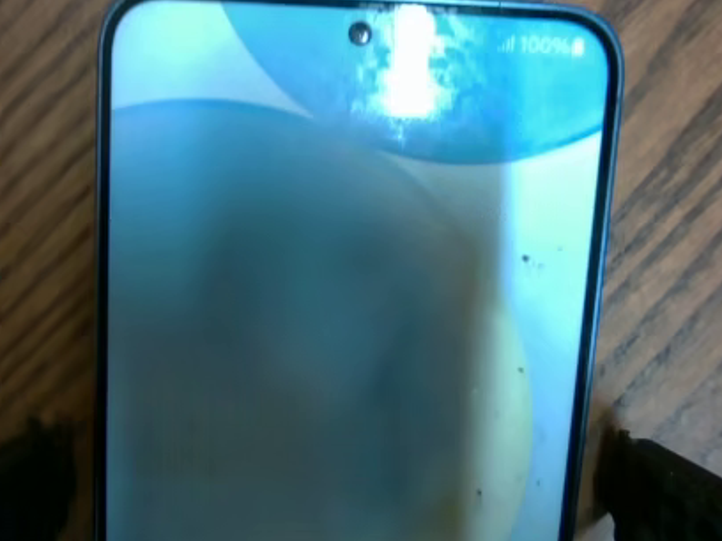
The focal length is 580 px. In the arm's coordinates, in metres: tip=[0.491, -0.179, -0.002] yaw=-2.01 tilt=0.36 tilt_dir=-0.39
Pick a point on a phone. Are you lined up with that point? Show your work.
Phone: pixel (360, 140)
Spot straight below the gripper: (337, 462)
Offset right in the picture: about 0.003 m
Offset up in the picture: about 0.052 m
Picture right, in the arm's axes = (cos(yaw), sin(yaw)) = (cos(-2.01), sin(-2.01)) = (-0.425, -0.905)
Picture up, in the arm's axes = (-sin(yaw), cos(yaw)) = (0.905, -0.425)
Move = offset right * picture right + offset up * picture up = 0.003 * (-0.425, -0.905) + 0.052 * (0.905, -0.425) = (0.046, -0.025) m
Goal = tip + move = (0.491, -0.179) + (0.046, -0.025) = (0.537, -0.204) m
Length of the move = sqrt(0.046^2 + (-0.025)^2) = 0.052 m
Lined up (within 0.02 m)? 0.052 >= 0.02, so no
